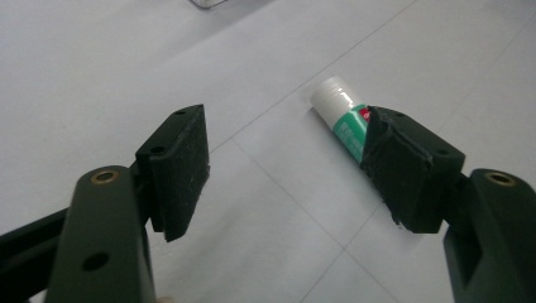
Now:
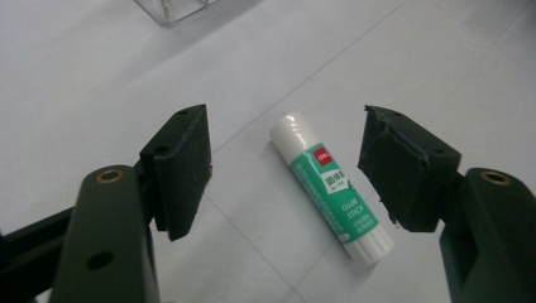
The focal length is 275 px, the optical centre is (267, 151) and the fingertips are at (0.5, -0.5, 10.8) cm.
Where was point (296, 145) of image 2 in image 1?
[340, 105]
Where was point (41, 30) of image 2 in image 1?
[92, 13]
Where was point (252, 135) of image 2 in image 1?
[291, 104]
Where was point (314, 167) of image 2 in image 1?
[360, 124]
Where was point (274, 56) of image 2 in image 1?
[309, 35]
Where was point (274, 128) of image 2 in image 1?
[316, 93]
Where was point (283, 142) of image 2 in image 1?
[325, 105]
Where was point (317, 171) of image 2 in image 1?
[364, 127]
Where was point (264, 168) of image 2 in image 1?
[306, 133]
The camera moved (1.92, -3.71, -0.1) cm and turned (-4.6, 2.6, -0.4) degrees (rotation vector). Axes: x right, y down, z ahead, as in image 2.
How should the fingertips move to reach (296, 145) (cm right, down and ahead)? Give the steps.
In image 1: (340, 105)
Lens distortion: small
Without the rotation = (340, 105) rotated by (4.6, -2.6, 0.4) degrees = (328, 83)
Shift in y = 83 - 145 = -62 px
Pixels from centre = 83 - 151 = -68 px
Depth = (focal length · move down - pixels from centre · move ahead) / shift = (275 · (-3.71) - (-68) · (-0.1)) / (-62) = (-1020.25 - 6.8) / (-62) = -1027.05 / (-62) = 16.6 cm
Right of the camera = (x - centre x) · depth / focal length = (296 - 267) · 16.6 / 275 = 1.8 cm
Down from the camera = (y - centre y) · depth / focal length = (145 - 151) · 16.6 / 275 = -0.4 cm
Offset = (right, down, depth) - fingertips = (1.8, -0.4, 16.6) - (0.5, -0.5, 10.8) = (1.3, 0.1, 5.8) cm
Would the fingertips close on that exact spot? no
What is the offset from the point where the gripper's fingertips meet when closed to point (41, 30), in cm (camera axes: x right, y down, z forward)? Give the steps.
In image 1: (92, 13)
Lens distortion: small
Without the rotation = (92, 13) rotated by (4.6, -2.6, 0.4) degrees = (66, -22)
Shift in y = -22 - 30 = -52 px
Pixels from centre = -22 - 151 = -173 px
Depth = (focal length · move down - pixels from centre · move ahead) / shift = (275 · (-3.71) - (-173) · (-0.1)) / (-52) = (-1020.25 - 17.3) / (-52) = -1037.55 / (-52) = 20.0 cm
Right of the camera ≈ -16.7 cm
Down from the camera ≈ -8.9 cm
Offset = (right, down, depth) - fingertips = (-16.7, -8.9, 20.0) - (0.5, -0.5, 10.8) = (-17.2, -8.4, 9.2) cm
Would the fingertips close on that exact spot? no
